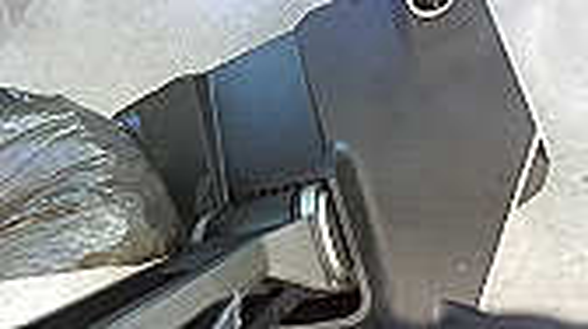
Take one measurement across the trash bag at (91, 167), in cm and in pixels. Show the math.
True size ≈ 16.1 cm
Edges: (91, 113), (91, 264)
Size in pixels = 264 − 113 = 151 px
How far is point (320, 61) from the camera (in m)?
0.429
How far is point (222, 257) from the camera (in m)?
0.231
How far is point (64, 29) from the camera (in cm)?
88.0
